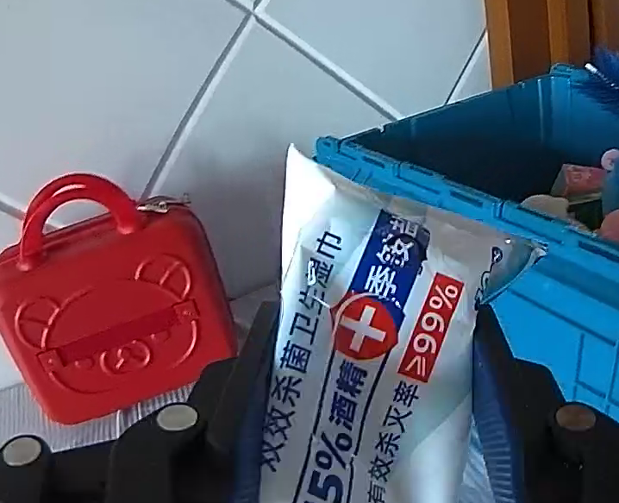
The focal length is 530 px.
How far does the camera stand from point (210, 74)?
2.434 feet

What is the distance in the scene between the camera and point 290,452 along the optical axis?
0.311 ft

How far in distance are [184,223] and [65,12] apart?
33.9 cm

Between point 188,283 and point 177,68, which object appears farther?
point 177,68

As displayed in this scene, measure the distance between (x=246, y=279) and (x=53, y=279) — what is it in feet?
1.254

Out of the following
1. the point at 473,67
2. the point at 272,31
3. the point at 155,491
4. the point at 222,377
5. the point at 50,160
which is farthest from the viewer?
the point at 473,67

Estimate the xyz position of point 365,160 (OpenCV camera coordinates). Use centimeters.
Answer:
(5.0, -8.1, 46.7)

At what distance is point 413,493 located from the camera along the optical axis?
0.100 m

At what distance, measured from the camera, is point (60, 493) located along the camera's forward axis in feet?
0.238

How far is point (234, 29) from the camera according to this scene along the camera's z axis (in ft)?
2.403

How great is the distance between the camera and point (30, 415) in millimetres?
676

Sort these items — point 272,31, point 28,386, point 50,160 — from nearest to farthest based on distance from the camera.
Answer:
point 28,386 → point 50,160 → point 272,31

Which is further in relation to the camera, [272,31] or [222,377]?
[272,31]

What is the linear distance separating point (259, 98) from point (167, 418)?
29.72 inches

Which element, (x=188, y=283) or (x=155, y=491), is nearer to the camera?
(x=155, y=491)

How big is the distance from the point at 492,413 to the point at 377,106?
852 millimetres

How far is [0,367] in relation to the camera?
2.409 feet

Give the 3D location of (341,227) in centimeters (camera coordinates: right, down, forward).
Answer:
(0.7, -0.5, 11.1)

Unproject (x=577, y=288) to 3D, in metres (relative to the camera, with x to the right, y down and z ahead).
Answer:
(0.153, 0.025, 0.278)

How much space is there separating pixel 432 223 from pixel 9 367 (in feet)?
2.737

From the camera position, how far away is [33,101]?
2.092ft

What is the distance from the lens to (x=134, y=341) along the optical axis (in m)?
0.618

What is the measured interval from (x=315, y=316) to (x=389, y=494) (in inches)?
1.56
